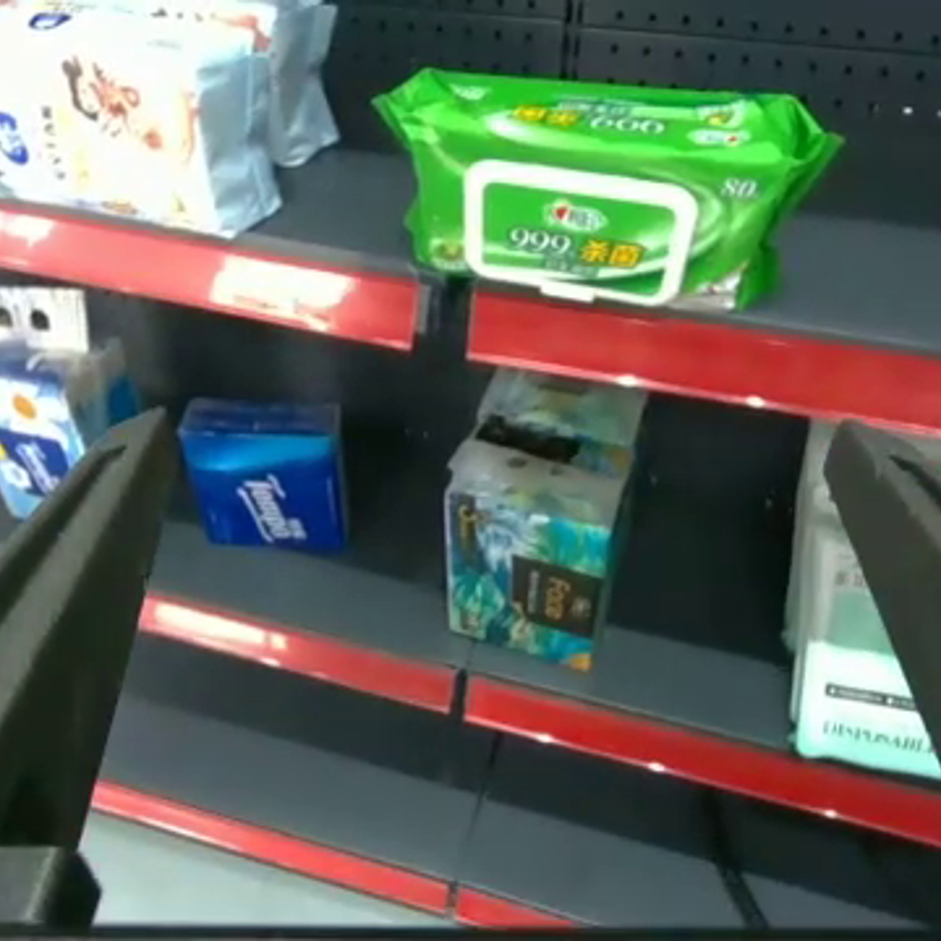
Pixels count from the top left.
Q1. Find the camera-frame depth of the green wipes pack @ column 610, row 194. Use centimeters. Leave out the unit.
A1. 42

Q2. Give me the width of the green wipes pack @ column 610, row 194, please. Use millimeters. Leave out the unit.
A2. 105

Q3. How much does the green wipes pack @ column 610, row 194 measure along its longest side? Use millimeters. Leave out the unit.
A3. 184

